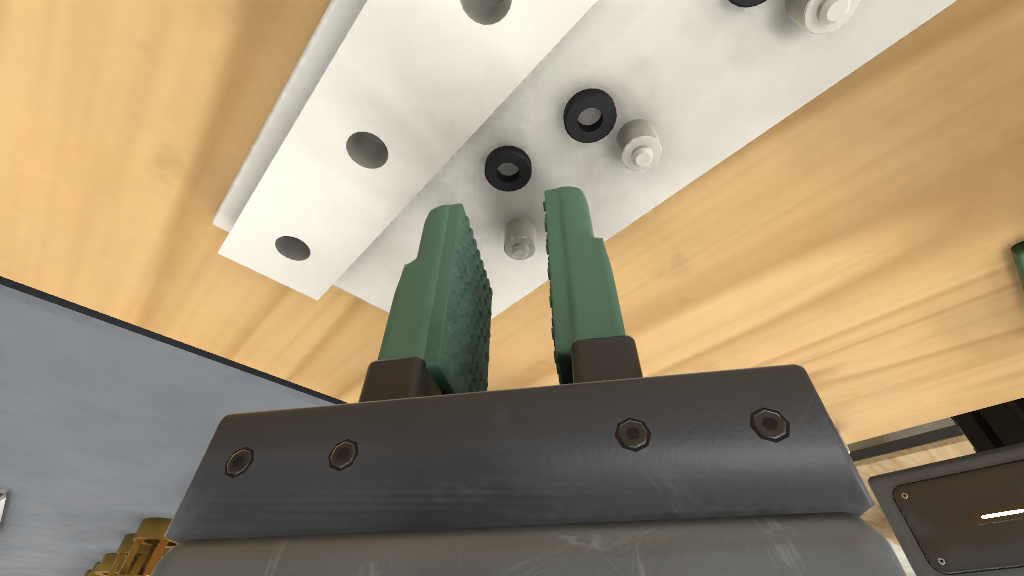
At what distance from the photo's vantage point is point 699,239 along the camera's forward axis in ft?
0.543

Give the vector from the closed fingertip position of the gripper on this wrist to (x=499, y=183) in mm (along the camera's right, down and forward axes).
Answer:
(-5, -21, 8)

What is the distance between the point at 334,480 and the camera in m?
0.064

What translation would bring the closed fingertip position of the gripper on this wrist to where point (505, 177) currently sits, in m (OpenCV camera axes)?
(-0.003, -0.023, 0.009)

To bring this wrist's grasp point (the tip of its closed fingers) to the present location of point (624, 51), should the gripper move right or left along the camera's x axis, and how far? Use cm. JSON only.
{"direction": "right", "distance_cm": 2.8}

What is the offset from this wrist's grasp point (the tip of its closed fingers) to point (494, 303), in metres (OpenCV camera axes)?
(-0.009, 0.019, 0.057)

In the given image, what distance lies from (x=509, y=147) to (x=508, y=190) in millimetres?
14

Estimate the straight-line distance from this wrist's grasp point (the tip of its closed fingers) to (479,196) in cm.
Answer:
2.8

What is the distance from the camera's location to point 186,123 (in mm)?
133

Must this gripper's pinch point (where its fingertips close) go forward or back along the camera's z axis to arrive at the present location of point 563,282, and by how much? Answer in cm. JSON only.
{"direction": "back", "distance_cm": 3.9}

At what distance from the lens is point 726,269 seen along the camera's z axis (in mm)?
177

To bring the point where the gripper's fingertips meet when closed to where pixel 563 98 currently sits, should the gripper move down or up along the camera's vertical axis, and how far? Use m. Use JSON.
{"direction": "up", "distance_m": 0.041}

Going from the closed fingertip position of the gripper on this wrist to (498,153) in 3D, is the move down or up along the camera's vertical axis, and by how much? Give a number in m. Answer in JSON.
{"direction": "up", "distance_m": 0.028}

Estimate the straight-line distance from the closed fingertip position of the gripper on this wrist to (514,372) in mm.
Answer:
121

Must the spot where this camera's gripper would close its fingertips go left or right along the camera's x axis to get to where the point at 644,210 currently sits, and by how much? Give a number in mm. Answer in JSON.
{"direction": "right", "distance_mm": 45}

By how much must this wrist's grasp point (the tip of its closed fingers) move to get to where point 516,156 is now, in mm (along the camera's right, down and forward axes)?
(0, -27, 1)

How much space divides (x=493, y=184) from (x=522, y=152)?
0.54 inches

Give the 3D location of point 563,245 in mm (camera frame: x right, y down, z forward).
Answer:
(12, -10, 99)

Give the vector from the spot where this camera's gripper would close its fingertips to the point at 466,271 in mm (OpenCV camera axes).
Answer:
(-13, 8, -20)

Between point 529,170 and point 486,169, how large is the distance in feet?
0.044
